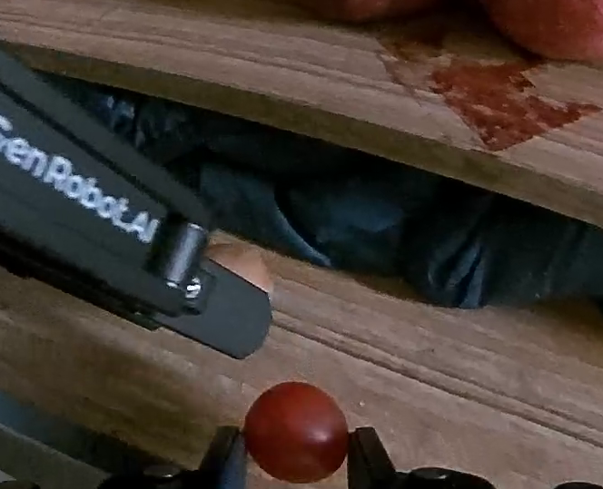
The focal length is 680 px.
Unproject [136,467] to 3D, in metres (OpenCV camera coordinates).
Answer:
(-0.044, 0.060, 0.172)

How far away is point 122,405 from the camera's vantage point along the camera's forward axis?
7.97 inches

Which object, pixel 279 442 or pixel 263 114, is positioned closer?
pixel 279 442

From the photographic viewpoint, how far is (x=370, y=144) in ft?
0.616

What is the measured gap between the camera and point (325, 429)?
14.2cm

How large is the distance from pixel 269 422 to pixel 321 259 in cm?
9.6

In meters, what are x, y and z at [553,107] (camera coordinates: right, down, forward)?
(0.072, -0.040, 0.183)

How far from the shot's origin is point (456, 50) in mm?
203

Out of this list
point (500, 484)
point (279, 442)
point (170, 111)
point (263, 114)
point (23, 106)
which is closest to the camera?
point (23, 106)

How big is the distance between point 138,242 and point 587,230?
5.28 inches

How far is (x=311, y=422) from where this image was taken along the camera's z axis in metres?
0.142

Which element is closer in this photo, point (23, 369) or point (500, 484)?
point (500, 484)

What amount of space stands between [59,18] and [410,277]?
6.30 inches

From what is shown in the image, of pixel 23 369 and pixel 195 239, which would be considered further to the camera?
pixel 23 369

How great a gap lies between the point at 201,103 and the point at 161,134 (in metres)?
0.027

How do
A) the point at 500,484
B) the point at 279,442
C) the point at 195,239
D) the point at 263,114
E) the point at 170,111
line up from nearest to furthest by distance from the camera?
the point at 195,239, the point at 279,442, the point at 500,484, the point at 263,114, the point at 170,111

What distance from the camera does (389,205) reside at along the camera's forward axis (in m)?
0.213

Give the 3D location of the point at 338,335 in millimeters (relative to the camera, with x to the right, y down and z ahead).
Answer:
(12, 29, 216)

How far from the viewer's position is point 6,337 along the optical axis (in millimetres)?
222

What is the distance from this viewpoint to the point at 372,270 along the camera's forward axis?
0.230m

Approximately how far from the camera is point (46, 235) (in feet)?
0.276

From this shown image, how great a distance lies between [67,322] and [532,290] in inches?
6.09
